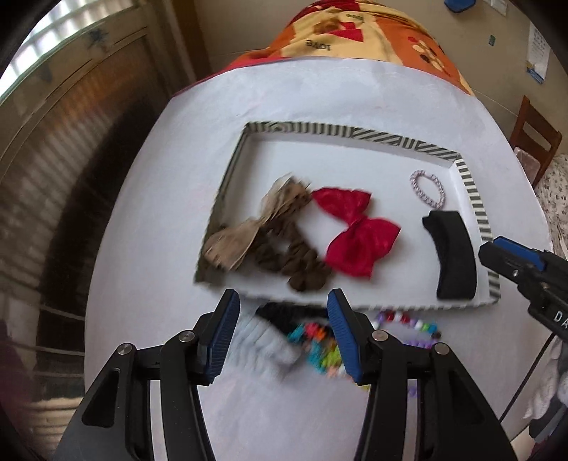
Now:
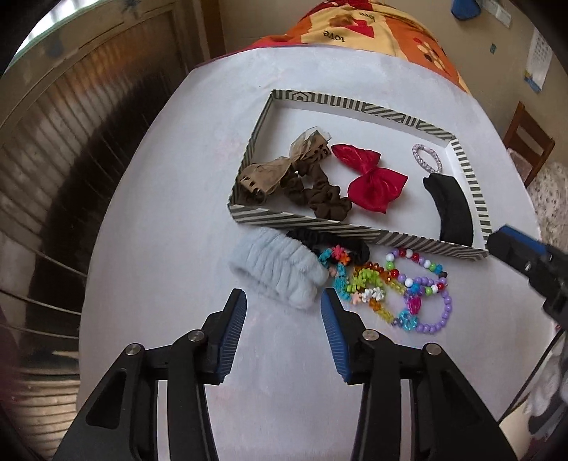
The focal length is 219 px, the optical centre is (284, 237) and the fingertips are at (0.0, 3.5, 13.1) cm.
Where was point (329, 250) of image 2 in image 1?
[301, 327]
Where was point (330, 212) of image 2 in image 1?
[305, 281]
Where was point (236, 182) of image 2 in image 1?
[201, 255]
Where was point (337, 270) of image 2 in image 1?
[311, 345]
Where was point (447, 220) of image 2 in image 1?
[446, 272]
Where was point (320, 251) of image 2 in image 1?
[293, 326]
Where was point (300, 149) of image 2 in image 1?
[271, 206]
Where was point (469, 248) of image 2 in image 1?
[469, 304]
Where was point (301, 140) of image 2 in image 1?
[274, 192]
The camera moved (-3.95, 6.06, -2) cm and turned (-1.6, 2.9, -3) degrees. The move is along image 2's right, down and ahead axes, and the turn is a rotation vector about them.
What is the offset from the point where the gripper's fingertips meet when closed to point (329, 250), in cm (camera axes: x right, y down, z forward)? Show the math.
In image 1: (301, 327)
Lens distortion: too large to triangulate
Depth by eye ≈ 19.4 cm
Right of the camera = (x − centre x) × depth / focal length = (329 − 284) × 19.4 / 219 = 4.0 cm
Down from the camera = (y − centre y) × depth / focal length = (250 − 237) × 19.4 / 219 = 1.2 cm
From the fingertips = (right, down, depth) − fingertips = (4.0, 1.2, 19.4) − (0.0, 3.5, 13.1) = (4.0, -2.3, 6.3) cm
Would the fingertips close on that exact spot? no
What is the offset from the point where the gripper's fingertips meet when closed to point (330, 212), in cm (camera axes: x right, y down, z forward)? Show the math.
In image 1: (305, 281)
Lens distortion: small
Corrected for the turn = (305, 281) rotated by (1.6, -2.9, 3) degrees = (292, 275)
Parallax in y = 275 − 212 = 63 px
Pixels from centre = 275 − 237 = 38 px
Depth = (focal length × move down − pixels from centre × move ahead) / parallax = (219 × 6.06 − 38 × (-2)) / 63 = (1327.14 − (-76)) / 63 = 1403.14 / 63 = 22.3 cm
Right of the camera = (x − centre x) × depth / focal length = (330 − 284) × 22.3 / 219 = 4.7 cm
Down from the camera = (y − centre y) × depth / focal length = (212 − 237) × 22.3 / 219 = -2.5 cm
From the fingertips = (right, down, depth) − fingertips = (4.7, -2.5, 22.3) − (0.0, 3.5, 13.1) = (4.7, -6.0, 9.2) cm
Would the fingertips close on that exact spot? no
